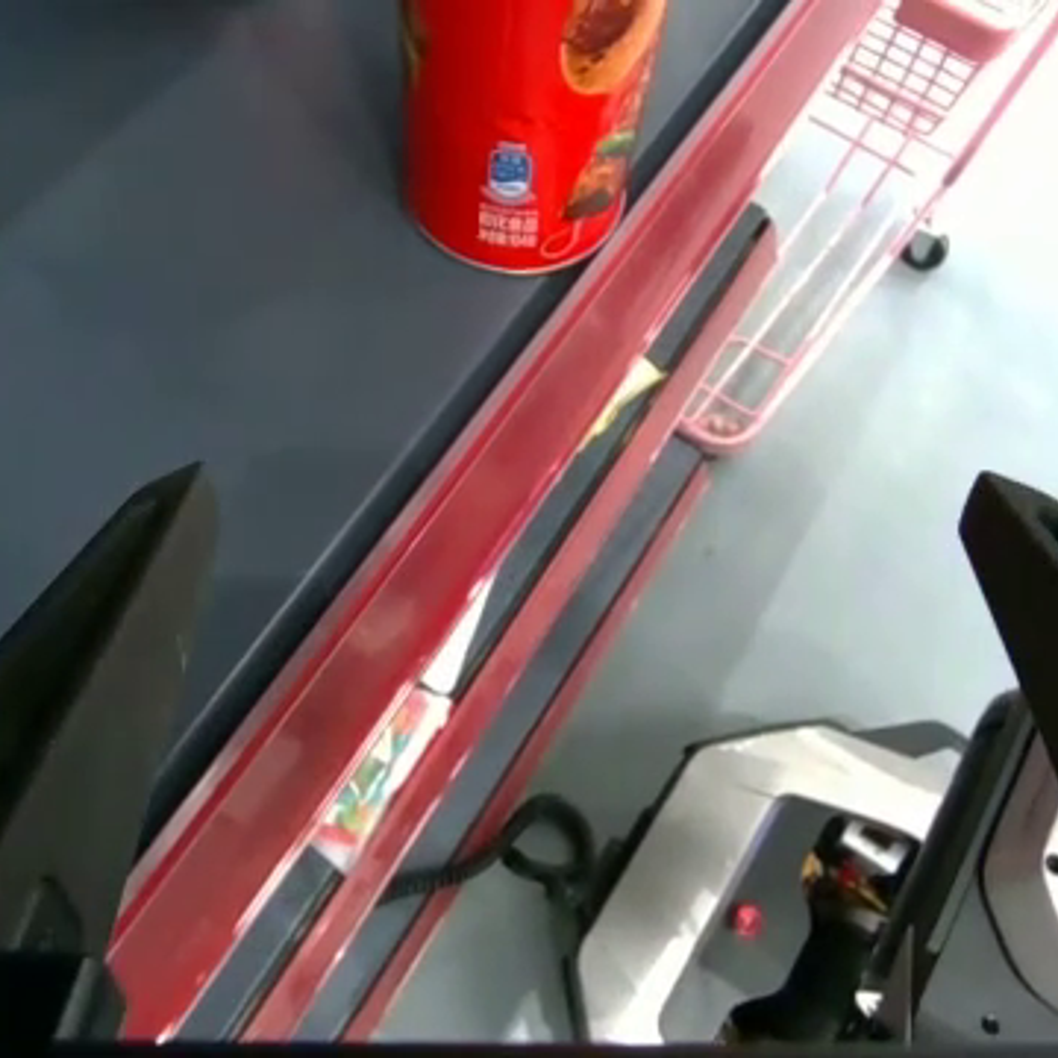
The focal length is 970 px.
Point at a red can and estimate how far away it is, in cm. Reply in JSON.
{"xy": [530, 69], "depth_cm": 22.0}
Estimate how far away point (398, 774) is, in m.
0.629
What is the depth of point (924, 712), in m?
1.234
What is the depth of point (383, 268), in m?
0.282
